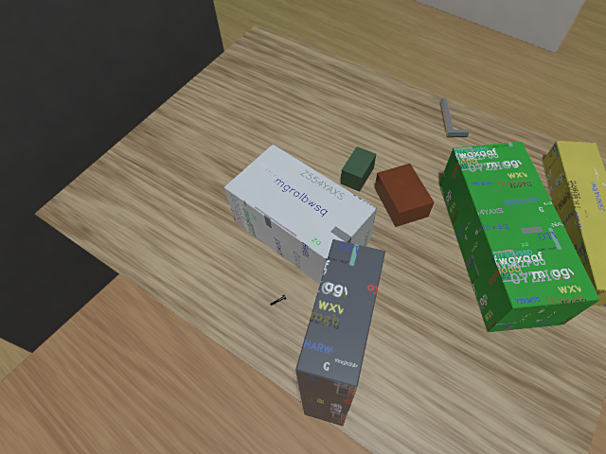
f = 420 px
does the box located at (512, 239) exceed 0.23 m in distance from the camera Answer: yep
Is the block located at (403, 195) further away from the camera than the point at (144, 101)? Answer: nope
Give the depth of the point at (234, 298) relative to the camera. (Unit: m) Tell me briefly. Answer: Looks like 0.445 m.
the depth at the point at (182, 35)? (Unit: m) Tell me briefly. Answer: Looks like 0.725 m.
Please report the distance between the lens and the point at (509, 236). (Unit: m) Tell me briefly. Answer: 0.398 m or so.
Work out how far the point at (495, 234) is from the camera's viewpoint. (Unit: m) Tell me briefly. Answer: Looks like 0.400 m.
